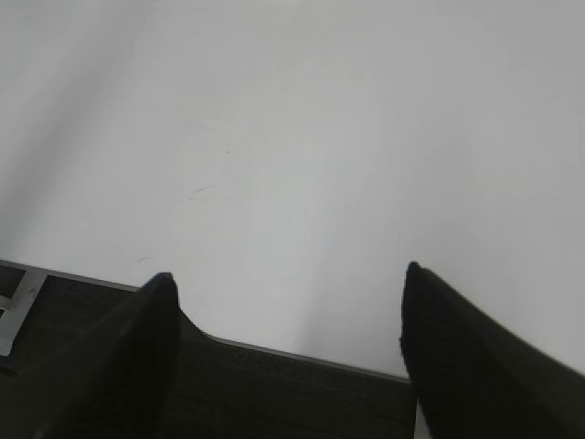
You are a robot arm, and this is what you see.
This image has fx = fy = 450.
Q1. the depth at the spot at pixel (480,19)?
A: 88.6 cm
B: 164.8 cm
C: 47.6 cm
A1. C

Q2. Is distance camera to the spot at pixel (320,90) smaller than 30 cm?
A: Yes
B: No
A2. B

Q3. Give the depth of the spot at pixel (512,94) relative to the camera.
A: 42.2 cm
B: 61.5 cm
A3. A

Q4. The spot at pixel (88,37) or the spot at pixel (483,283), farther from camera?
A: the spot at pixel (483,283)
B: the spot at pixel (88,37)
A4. B

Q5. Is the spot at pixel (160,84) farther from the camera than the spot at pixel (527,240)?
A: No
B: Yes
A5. B

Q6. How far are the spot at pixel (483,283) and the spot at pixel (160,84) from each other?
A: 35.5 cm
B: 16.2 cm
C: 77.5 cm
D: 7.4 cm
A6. A

